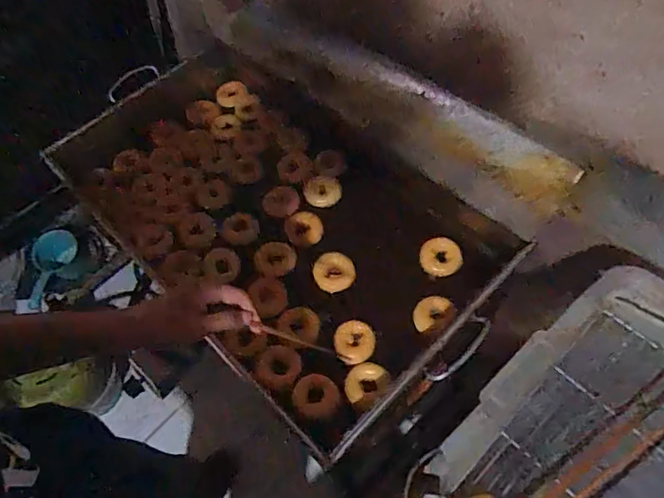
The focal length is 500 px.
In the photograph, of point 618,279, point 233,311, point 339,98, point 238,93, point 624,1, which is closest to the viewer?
point 233,311

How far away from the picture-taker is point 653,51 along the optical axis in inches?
24.46

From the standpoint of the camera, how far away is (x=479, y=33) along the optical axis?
0.790 meters

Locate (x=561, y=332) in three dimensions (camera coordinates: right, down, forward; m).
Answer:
(0.327, 0.120, 0.707)

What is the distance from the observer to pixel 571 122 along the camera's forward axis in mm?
757

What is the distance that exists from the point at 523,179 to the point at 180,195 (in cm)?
65.6

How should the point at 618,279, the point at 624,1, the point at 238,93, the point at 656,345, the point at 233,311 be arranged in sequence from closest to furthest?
the point at 233,311, the point at 624,1, the point at 618,279, the point at 656,345, the point at 238,93

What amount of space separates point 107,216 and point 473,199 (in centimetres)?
70.1

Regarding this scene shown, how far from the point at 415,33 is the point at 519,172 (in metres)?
0.299

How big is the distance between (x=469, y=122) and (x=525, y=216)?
0.188 meters

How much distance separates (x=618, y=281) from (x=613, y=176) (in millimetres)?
169

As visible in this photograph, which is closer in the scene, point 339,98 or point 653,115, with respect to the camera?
point 653,115

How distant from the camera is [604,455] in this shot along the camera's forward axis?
63.3 centimetres

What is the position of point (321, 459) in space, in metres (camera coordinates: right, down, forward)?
(-0.014, 0.282, 0.666)

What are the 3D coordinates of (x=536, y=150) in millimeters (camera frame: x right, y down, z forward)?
(336, -163, 815)

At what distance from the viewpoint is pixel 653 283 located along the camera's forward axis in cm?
70.5

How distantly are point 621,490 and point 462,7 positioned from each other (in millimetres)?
735

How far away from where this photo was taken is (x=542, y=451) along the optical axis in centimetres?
72.6

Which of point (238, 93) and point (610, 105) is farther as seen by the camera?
point (238, 93)

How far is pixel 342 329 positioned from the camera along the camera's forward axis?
84.6cm

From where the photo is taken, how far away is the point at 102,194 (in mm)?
1002

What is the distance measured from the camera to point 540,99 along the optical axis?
0.778 metres

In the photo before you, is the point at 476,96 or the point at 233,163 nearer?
the point at 476,96
